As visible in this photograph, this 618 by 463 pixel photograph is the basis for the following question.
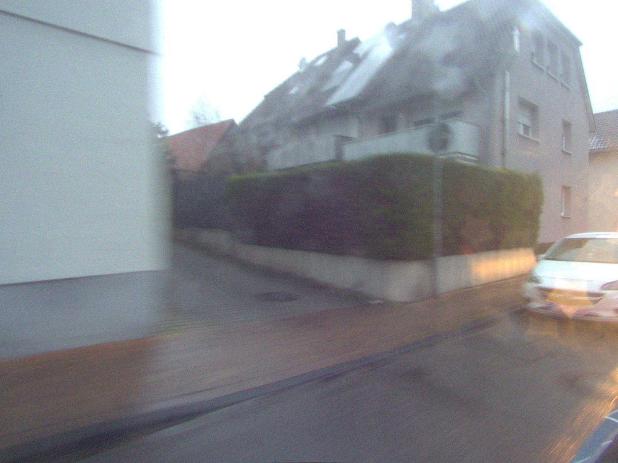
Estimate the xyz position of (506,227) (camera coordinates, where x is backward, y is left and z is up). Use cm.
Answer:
(-970, -500, 11)

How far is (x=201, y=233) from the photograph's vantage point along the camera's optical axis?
46.8 ft

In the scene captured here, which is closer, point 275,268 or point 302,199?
point 302,199

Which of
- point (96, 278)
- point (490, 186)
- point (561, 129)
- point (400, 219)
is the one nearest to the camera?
point (96, 278)

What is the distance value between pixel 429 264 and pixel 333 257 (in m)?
2.18

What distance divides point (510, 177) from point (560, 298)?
14.2 ft

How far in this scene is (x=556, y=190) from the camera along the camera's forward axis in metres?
15.6

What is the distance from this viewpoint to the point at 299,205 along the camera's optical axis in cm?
954

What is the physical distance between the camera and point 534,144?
1404cm

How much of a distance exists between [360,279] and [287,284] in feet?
5.22

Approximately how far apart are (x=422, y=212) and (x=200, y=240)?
9359mm

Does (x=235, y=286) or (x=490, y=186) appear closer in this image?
(x=235, y=286)

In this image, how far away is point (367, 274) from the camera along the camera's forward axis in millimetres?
8044

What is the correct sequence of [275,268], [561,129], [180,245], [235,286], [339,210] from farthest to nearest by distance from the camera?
[561,129] → [180,245] → [275,268] → [339,210] → [235,286]

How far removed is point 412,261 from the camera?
744cm

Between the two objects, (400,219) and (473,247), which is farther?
(473,247)

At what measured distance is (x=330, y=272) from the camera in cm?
891

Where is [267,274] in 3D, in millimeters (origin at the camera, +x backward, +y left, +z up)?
(-9563, 1050, -1028)

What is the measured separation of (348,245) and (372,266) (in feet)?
2.46

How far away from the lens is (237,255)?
12.3 meters

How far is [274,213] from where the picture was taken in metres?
10.4

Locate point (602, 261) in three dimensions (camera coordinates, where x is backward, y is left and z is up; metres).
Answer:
(-6.42, -4.91, -0.48)

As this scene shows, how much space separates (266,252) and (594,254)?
24.7ft
